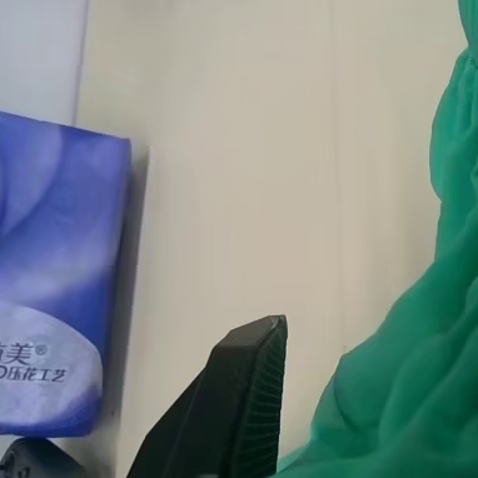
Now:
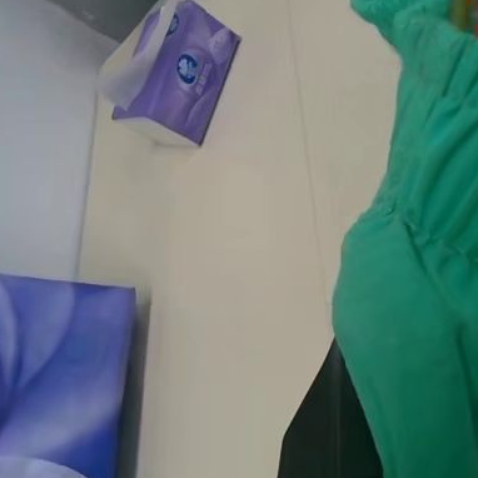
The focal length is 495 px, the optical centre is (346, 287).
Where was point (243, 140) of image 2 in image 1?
out of view
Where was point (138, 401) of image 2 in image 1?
[132, 261]
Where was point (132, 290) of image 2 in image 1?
[126, 142]
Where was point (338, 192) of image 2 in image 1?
[361, 30]
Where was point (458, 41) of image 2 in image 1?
moved
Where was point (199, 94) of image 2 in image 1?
out of view
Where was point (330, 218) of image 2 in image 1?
[350, 61]
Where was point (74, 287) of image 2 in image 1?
[63, 130]
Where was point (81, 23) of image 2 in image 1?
out of view
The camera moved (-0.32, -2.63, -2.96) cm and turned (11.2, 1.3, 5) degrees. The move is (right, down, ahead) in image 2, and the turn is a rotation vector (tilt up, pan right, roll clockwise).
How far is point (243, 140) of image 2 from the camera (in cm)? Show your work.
Same point in image 1: out of view, so can't triangulate
Depth ≈ 43.4 cm
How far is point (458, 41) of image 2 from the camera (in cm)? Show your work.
Same point in image 1: it moved, so can't triangulate
Depth ≈ 6.5 cm
